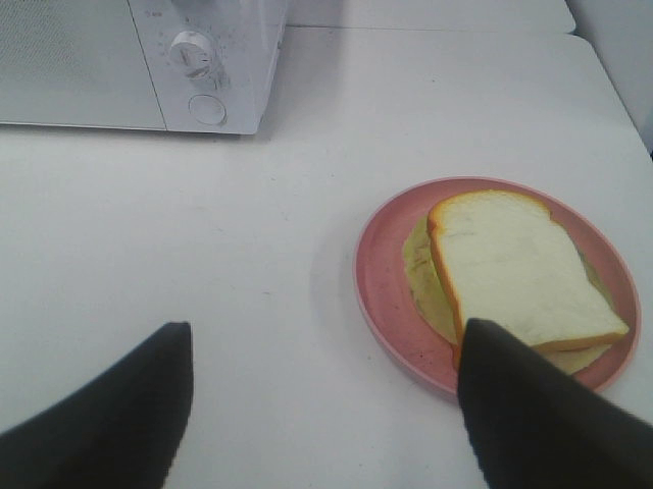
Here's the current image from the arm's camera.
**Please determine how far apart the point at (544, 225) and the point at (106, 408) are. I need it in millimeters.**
Somewhere around 374 mm.

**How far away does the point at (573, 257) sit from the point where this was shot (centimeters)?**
37.7 cm from the camera.

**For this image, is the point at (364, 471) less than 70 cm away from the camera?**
Yes.

